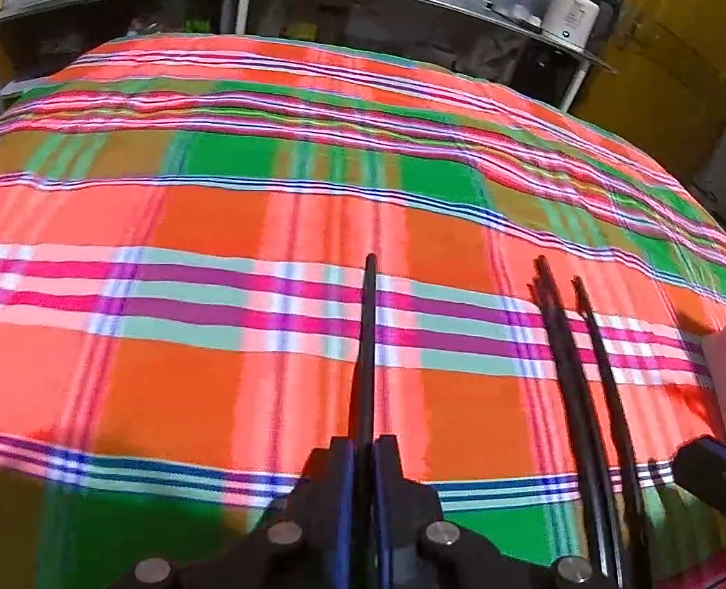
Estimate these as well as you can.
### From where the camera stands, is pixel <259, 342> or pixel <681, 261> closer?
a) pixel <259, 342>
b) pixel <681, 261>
a

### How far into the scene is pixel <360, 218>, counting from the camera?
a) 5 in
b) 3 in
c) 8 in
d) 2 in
c

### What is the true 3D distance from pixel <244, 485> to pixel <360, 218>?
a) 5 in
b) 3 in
a

